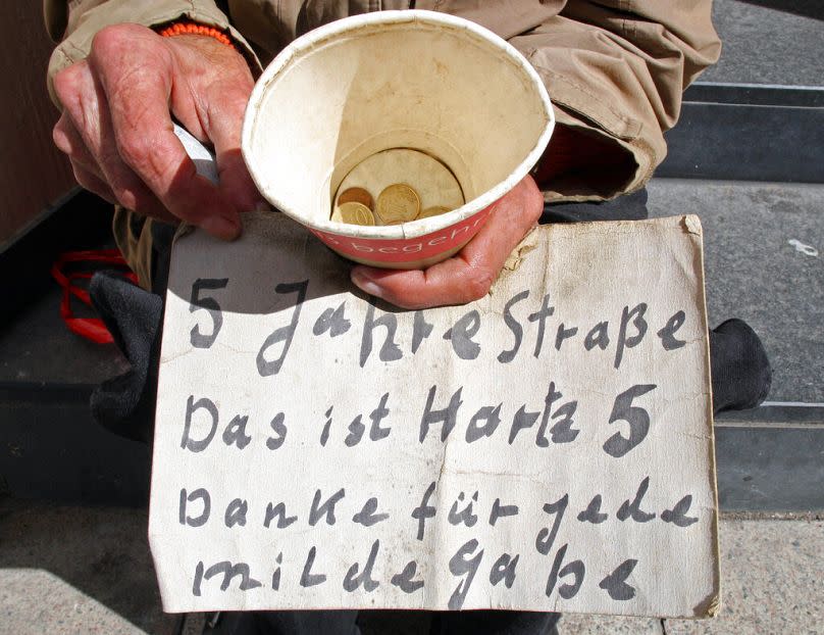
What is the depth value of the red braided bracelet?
404 mm
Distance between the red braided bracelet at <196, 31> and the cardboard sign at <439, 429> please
174 mm
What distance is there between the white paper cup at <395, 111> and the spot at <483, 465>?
122 mm
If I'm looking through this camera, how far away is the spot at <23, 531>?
539 mm
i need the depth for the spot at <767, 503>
531 mm
